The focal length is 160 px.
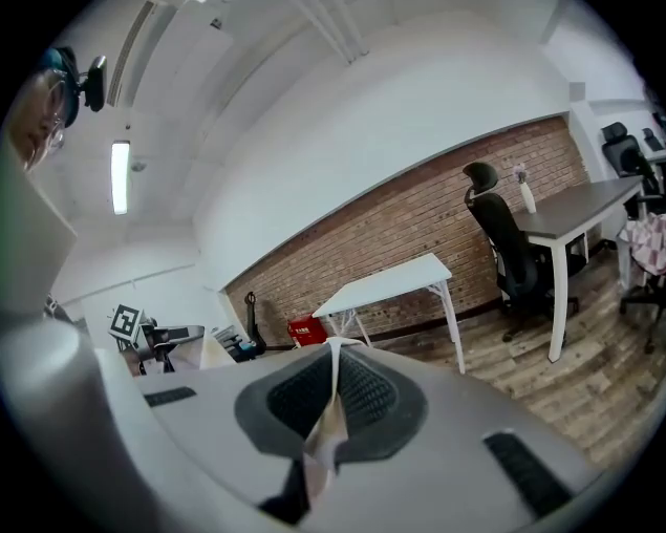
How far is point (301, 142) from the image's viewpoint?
4.470ft

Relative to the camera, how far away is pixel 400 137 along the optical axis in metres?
1.01

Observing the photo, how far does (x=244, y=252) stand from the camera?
209.6 cm

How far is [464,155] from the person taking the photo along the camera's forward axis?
3.026ft

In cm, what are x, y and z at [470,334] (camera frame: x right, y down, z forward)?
(114.0, 56.7, 100.9)

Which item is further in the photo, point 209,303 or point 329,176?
point 209,303

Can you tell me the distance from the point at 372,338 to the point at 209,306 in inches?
121.11

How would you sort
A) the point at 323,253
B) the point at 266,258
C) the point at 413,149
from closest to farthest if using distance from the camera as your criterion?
the point at 413,149 → the point at 323,253 → the point at 266,258

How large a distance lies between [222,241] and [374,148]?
254.3 cm

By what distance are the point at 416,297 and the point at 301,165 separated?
171.7cm

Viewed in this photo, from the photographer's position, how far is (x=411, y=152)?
3.300 ft

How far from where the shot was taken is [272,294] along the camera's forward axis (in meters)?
2.23

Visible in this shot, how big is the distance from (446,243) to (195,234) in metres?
4.32

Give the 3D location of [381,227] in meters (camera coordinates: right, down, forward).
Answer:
(0.438, -0.358, 1.381)

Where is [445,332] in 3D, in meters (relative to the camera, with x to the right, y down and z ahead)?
(1.029, 0.607, 1.215)

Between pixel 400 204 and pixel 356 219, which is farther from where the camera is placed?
pixel 356 219

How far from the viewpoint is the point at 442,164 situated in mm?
1026

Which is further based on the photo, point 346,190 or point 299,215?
point 299,215

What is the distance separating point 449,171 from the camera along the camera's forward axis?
40.01 inches

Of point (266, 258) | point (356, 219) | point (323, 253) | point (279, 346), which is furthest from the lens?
point (279, 346)

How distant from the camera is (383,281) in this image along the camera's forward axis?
996 millimetres

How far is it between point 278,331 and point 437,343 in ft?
7.26

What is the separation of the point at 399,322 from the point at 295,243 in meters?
1.44
